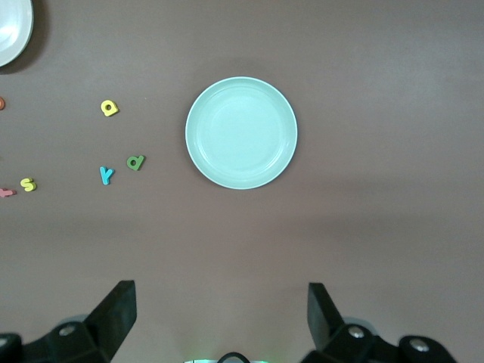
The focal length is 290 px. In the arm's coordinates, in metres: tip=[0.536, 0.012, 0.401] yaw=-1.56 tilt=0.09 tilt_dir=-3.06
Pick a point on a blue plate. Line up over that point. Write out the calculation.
Blue plate: pixel (240, 131)
Where the gripper would land: (234, 170)
Error right in the image ≈ 0.013 m
Error up in the image ≈ 0.071 m
Image right, in the arm's axes = (cos(yaw), sin(yaw)) = (cos(-1.56), sin(-1.56)) = (0.011, -1.000)
Image up, in the arm's axes = (-sin(yaw), cos(yaw)) = (1.000, 0.011)
Move = error right · image right + error up · image up = 0.013 · (0.011, -1.000) + 0.071 · (1.000, 0.011) = (0.071, -0.012) m
Goal = tip + move = (0.536, 0.012) + (0.071, -0.012) = (0.607, 0.000) m
Length of the move = √(0.071² + (-0.012)²) = 0.072 m
Lined up before the move (within 0.02 m)? 0.072 ≥ 0.02, so no
